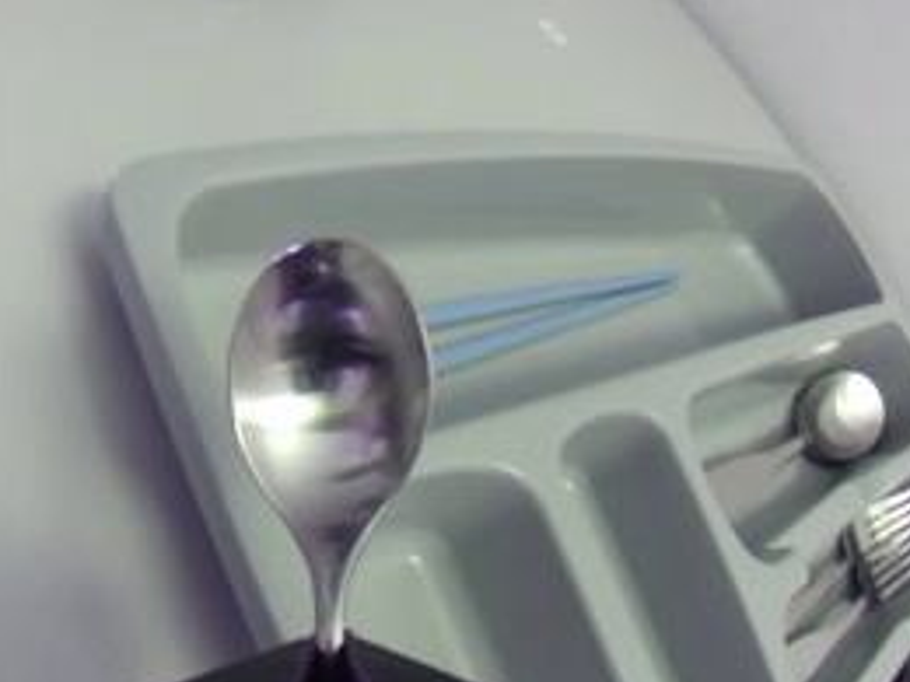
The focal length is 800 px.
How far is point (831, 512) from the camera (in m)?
0.27
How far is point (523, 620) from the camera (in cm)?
18.0
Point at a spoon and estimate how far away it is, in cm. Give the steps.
Location: (295, 428)
Endpoints: (243, 447), (418, 447)
Apparent size = 418 - 243 = 175 px
Real size ≈ 2.4 cm
Depth = focal length * real size / apparent size = 800 * 2.4 / 175 = 11.0 cm
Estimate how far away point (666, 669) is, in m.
0.20
